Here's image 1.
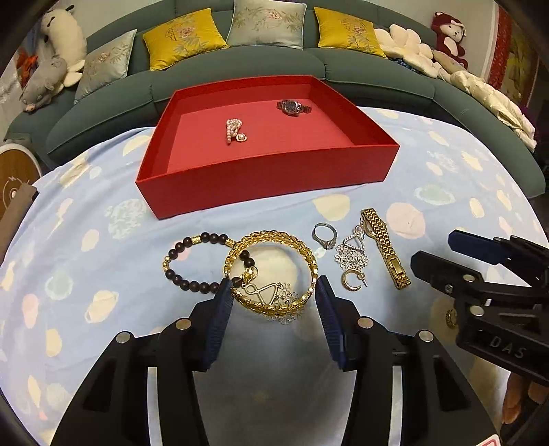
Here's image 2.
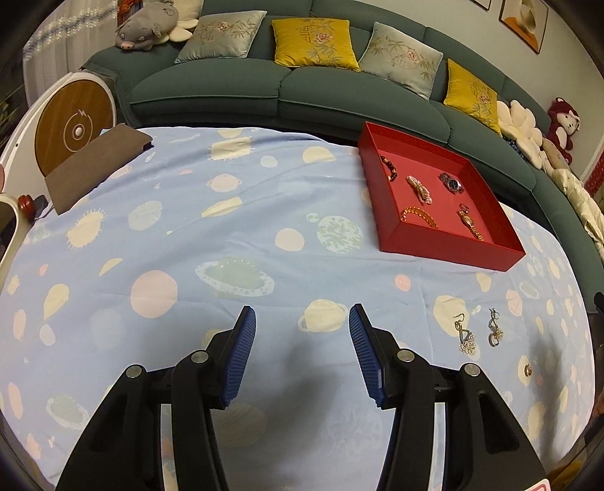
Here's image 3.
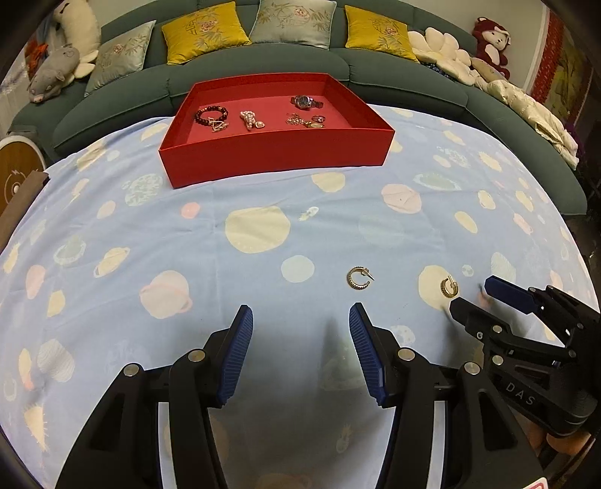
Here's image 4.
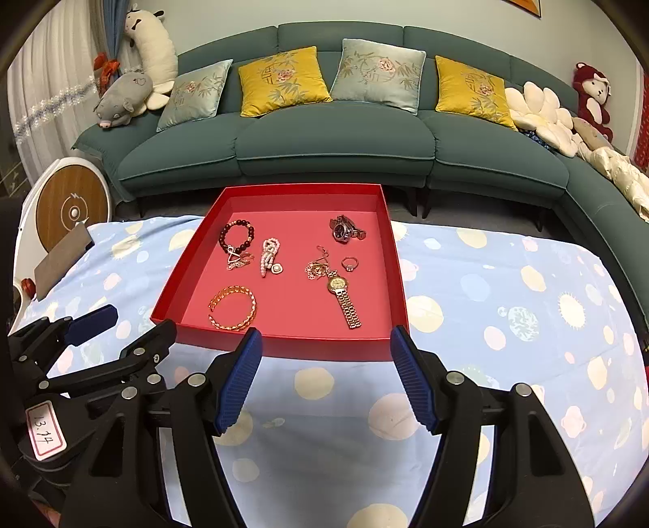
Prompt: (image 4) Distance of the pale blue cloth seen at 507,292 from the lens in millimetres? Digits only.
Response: 255

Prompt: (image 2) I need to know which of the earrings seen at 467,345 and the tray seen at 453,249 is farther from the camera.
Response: tray

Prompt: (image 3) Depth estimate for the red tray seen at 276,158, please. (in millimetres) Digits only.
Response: 214

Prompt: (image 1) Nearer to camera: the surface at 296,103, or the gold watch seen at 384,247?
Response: gold watch seen at 384,247

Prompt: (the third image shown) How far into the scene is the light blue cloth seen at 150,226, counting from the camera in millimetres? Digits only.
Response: 186

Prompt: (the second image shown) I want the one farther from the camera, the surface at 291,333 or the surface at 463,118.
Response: surface at 463,118

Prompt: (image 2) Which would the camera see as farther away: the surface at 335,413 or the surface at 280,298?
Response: surface at 280,298

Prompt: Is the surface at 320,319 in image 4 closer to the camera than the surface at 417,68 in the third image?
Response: Yes

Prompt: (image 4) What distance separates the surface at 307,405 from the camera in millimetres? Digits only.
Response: 190

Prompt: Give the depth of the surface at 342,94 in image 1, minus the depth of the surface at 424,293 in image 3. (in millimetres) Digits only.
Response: 588

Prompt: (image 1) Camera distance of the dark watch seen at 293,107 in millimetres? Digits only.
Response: 281

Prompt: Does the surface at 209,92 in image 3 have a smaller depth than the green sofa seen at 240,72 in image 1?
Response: Yes

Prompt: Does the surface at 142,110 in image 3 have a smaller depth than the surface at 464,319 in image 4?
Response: No

